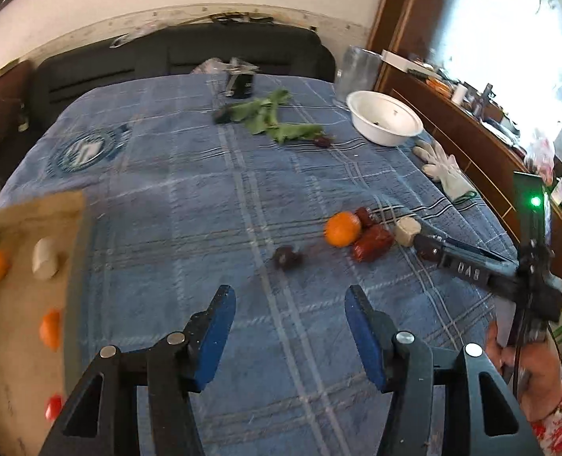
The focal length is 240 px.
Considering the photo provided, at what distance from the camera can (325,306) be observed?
19.3cm

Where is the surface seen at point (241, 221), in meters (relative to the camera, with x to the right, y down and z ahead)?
(-0.039, -0.007, 0.238)

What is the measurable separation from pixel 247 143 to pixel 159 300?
0.240 metres

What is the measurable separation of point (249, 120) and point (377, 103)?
0.263 meters

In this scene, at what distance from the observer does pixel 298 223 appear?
247 millimetres

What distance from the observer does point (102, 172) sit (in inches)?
9.91

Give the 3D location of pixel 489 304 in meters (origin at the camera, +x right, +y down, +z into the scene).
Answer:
(0.255, 0.096, 0.207)

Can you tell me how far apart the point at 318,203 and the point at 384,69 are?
1.152 metres

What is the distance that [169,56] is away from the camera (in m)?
0.894

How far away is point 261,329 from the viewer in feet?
0.570

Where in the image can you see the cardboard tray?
(22, 356)

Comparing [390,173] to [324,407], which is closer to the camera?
[324,407]

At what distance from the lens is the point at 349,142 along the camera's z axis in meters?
0.370

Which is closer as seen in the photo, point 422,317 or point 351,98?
point 422,317

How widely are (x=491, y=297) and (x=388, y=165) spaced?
241mm

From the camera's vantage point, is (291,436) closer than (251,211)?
Yes

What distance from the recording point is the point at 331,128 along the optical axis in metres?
0.399

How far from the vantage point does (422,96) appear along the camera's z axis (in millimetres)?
727
